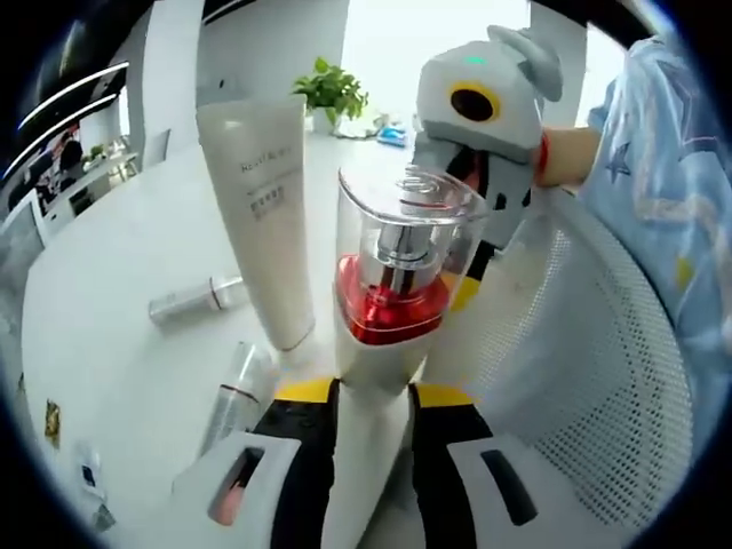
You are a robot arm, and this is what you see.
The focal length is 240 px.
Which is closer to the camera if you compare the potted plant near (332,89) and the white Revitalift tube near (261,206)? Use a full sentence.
Comparing how far the potted plant near (332,89) and the white Revitalift tube near (261,206) are from the camera, the nearer is the white Revitalift tube.
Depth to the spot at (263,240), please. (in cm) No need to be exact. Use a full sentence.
The spot at (263,240) has a depth from the camera of 10 cm.
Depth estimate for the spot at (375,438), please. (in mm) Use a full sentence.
The estimated depth of the spot at (375,438) from the camera is 148 mm.
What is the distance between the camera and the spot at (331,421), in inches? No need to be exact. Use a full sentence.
The camera is separated from the spot at (331,421) by 3 in.
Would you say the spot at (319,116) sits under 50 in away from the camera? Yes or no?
Yes.
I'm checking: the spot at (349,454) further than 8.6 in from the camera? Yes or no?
No.
